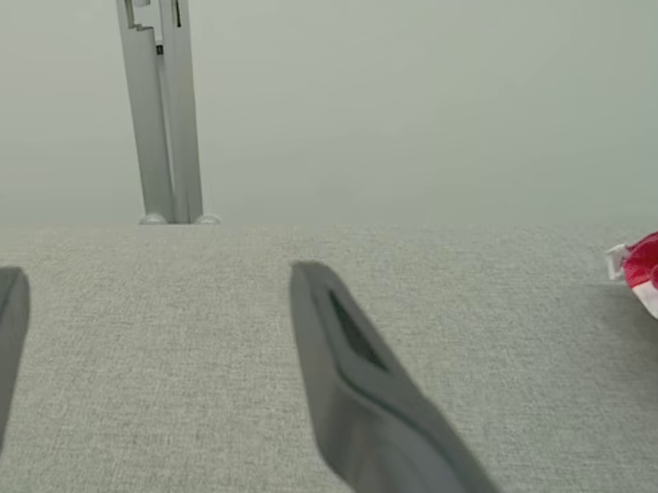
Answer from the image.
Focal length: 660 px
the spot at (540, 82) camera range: 74.6 cm
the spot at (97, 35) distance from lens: 70.1 cm
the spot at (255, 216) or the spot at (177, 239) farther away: the spot at (255, 216)
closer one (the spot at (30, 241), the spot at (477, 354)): the spot at (477, 354)
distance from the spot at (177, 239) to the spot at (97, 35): 36.5 cm
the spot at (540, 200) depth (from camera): 80.7 cm
